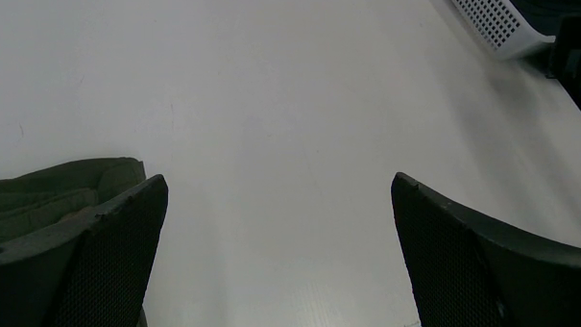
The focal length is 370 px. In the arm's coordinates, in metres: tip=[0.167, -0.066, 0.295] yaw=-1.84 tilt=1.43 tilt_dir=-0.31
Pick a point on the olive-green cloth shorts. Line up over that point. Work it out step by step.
Olive-green cloth shorts: pixel (39, 195)
Going straight down, the gripper lands at: (207, 293)
Gap right in the picture ≈ -0.175 m
Gap up in the picture ≈ 0.078 m
Picture right, in the arm's axes = (cos(yaw), sin(yaw)) = (cos(-1.84), sin(-1.84)) = (-0.266, -0.964)
Picture up, in the arm's axes = (-sin(yaw), cos(yaw)) = (0.964, -0.266)
Move = gap right * picture right + gap up * picture up = -0.175 * (-0.266, -0.964) + 0.078 * (0.964, -0.266) = (0.122, 0.148) m
Target = tip + move = (0.167, -0.066) + (0.122, 0.148) = (0.289, 0.082) m
Length of the move = sqrt(0.122^2 + 0.148^2) = 0.192 m
Lined up before the move (within 0.02 m)? 0.192 >= 0.02, so no
